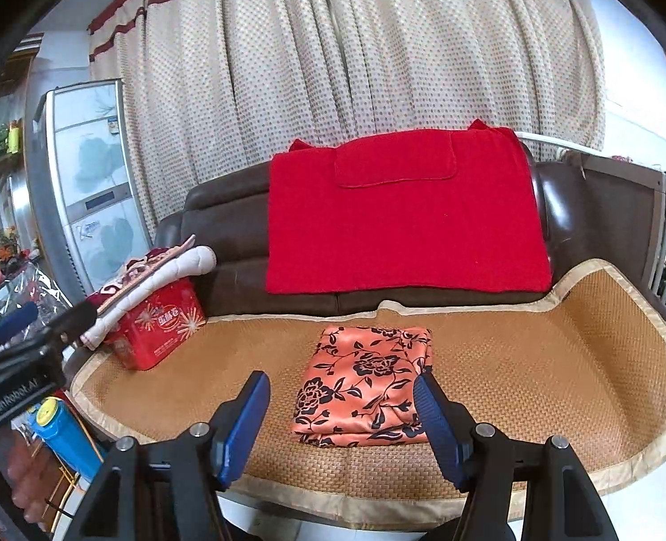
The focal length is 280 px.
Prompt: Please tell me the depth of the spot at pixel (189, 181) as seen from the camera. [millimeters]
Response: About 1217 mm

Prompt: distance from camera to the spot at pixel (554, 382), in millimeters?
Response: About 364 mm

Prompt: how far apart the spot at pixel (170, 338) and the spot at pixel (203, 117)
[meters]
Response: About 1.013 m

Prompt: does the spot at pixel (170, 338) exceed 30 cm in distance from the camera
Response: Yes

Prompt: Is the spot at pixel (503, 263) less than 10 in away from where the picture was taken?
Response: No

